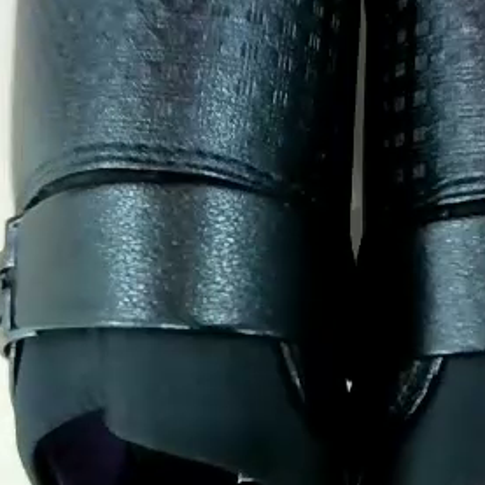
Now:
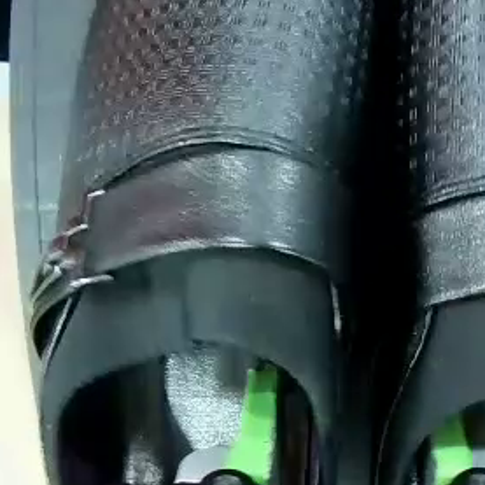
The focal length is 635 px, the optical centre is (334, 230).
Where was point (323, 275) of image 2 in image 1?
moved
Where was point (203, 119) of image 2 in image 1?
moved
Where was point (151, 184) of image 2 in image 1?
moved
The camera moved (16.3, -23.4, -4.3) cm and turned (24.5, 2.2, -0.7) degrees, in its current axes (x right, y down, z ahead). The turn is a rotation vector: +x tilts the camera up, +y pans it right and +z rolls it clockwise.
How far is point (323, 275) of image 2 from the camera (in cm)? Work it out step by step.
Match in image 1: it moved, so can't triangulate
Depth by eye ≈ 11.2 cm
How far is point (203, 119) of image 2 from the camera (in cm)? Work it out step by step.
Match in image 1: it moved, so can't triangulate
Depth by eye ≈ 11.6 cm
